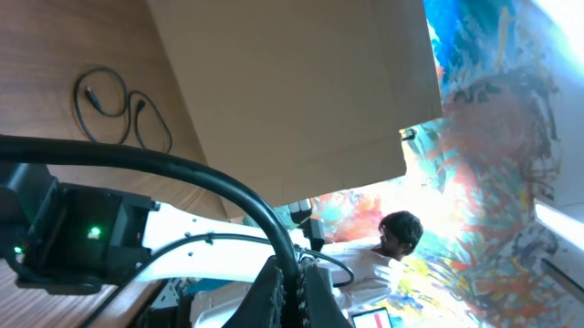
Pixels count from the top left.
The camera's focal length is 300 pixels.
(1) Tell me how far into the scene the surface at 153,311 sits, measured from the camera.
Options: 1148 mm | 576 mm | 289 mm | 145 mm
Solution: 576 mm
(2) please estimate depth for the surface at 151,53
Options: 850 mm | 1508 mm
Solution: 850 mm
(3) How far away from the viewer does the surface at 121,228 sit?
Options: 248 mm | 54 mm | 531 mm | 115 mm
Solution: 248 mm
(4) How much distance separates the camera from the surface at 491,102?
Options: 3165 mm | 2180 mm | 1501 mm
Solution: 2180 mm
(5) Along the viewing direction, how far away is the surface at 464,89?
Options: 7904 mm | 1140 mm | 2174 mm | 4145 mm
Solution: 2174 mm
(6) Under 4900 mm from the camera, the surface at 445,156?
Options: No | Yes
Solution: Yes
